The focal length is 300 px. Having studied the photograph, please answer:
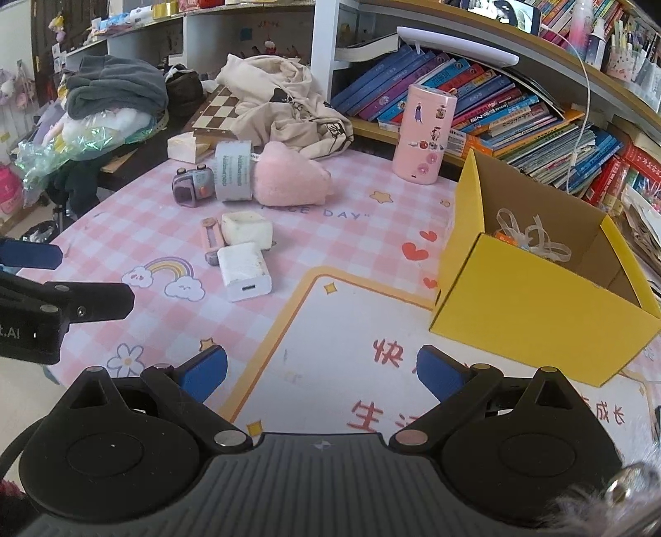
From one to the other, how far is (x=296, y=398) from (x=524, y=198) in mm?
377

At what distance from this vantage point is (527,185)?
332 millimetres

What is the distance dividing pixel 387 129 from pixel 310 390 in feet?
1.787

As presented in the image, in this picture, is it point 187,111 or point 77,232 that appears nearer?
point 77,232

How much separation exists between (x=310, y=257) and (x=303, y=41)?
740mm

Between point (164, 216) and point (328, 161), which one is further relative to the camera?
point (328, 161)

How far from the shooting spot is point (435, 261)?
357 millimetres

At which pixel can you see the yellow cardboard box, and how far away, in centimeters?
(533,305), 21.2 centimeters

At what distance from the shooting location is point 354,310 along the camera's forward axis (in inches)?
11.59

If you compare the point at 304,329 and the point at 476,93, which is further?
the point at 476,93

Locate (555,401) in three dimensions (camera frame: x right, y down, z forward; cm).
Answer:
(6.6, 3.5, 6.2)

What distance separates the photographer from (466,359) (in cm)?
25.9

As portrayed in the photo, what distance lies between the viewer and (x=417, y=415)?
0.722ft

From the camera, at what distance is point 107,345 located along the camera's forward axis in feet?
0.772

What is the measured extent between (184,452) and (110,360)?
0.798 feet

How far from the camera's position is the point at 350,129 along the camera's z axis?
551 millimetres

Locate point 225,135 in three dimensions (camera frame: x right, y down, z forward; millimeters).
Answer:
(-166, -249, 493)

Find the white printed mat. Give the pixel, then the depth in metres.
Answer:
[351,338], 0.271 metres

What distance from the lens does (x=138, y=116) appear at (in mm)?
464
